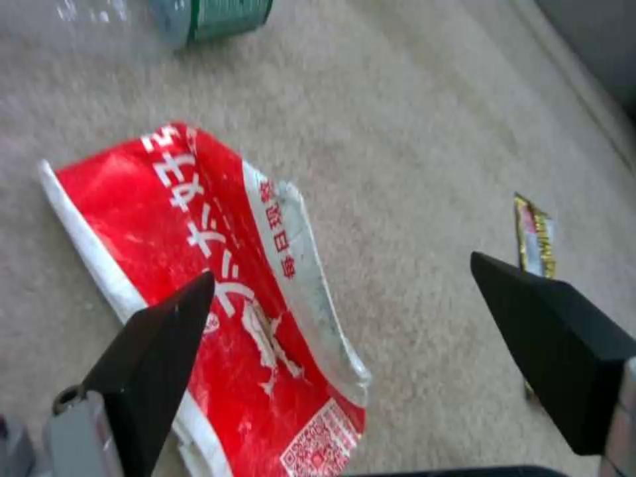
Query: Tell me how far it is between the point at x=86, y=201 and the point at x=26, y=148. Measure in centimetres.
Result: 2.8 centimeters
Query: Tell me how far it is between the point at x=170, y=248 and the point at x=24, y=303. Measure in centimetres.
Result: 5.3 centimeters
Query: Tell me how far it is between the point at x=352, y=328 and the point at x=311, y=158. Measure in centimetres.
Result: 9.0 centimeters
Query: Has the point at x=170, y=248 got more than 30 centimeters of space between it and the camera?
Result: no
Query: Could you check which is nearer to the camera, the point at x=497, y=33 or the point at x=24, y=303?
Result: the point at x=24, y=303
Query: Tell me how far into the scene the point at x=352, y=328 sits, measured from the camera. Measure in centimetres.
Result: 20.7 centimeters
